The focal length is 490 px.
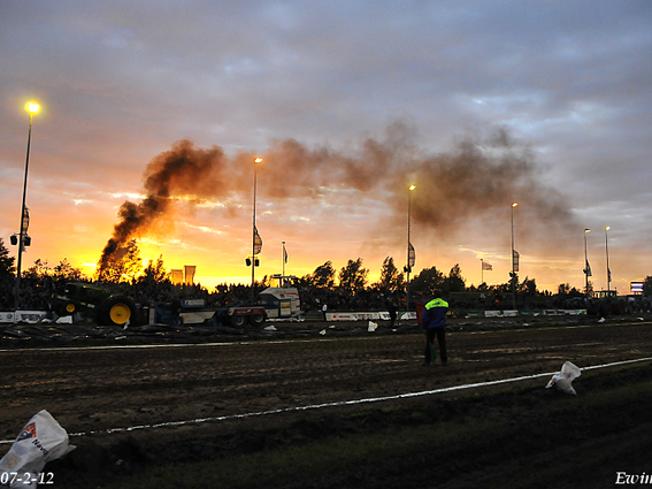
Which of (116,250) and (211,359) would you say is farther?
(116,250)

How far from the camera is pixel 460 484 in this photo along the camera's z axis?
13.0ft

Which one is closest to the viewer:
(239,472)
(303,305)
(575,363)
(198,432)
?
(239,472)

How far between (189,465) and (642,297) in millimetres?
81166

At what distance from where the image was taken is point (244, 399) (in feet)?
23.5

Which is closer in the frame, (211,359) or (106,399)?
(106,399)

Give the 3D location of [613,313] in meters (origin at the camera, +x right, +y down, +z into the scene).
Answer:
(28.05, 6.75, 47.35)

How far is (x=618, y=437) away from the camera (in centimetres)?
522

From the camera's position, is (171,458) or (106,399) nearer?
(171,458)

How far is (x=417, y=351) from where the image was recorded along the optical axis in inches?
542

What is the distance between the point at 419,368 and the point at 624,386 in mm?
3760

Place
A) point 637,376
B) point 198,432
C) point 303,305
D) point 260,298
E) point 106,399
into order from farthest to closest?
1. point 303,305
2. point 260,298
3. point 637,376
4. point 106,399
5. point 198,432

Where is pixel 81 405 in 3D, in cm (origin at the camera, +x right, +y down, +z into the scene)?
(-331, 218, 679)

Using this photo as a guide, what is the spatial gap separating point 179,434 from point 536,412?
4.39m

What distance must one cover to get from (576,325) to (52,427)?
102ft

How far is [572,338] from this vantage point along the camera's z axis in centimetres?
1882

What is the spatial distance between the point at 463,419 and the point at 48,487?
14.1 feet

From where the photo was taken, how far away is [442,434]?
5304 millimetres

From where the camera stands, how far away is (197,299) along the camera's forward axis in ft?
79.6

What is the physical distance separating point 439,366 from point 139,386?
608 centimetres

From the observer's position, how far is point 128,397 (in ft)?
23.9

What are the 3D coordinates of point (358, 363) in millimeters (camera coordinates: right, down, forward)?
(736, 2697, 11209)

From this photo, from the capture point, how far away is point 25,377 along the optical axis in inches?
350
